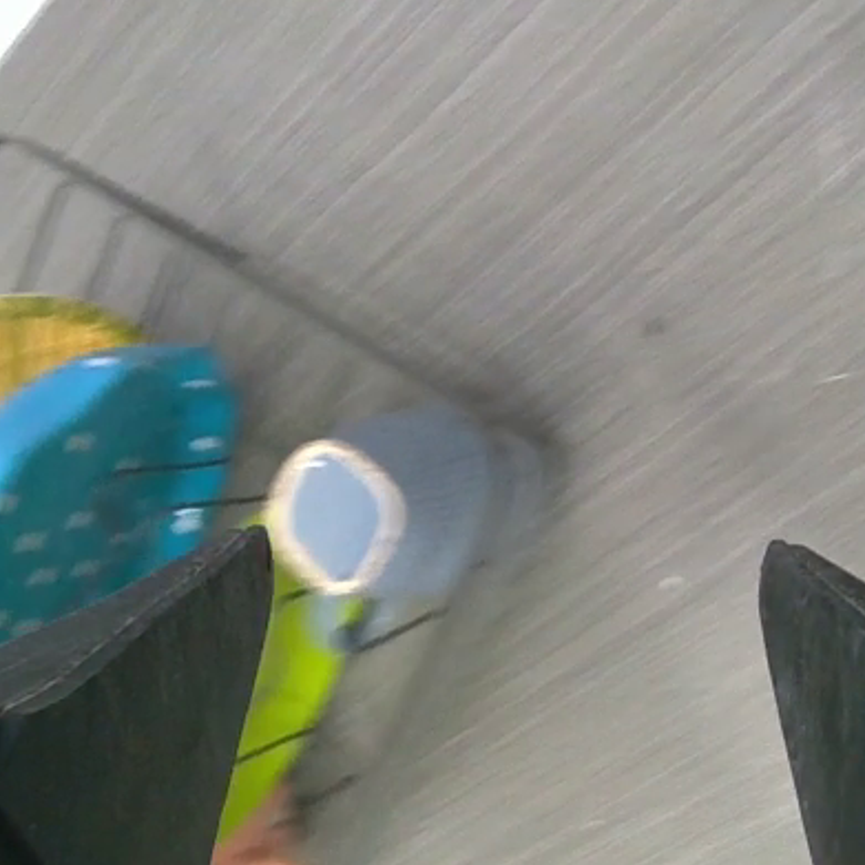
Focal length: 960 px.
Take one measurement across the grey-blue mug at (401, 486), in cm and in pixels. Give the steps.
Physical size ≈ 6.2 cm
Edges: (383, 414), (429, 598)
Size in the image = sqrt((429 - 383)^2 + (598 - 414)^2) = 190 px
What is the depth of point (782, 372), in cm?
33.9
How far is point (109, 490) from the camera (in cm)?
36.2
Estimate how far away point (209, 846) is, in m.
0.13
